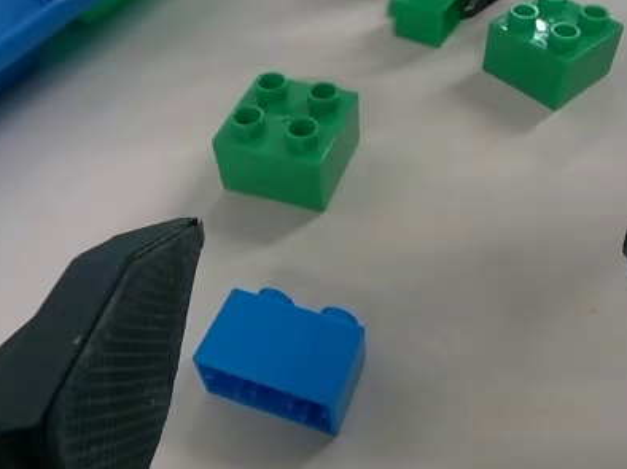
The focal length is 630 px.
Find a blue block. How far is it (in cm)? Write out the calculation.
Pixel: (282, 360)
Endpoints: (261, 409), (297, 306)
Size in pixels = √((297 - 261)² + (409 - 306)²) = 109 px
Physical size ≈ 2.3 cm
Distance from the camera = focal length · physical size / size in pixels = 630 · 2.3 / 109 = 13.3 cm
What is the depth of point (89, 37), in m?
0.237
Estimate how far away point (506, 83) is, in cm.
21.3
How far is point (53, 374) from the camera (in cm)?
6.0
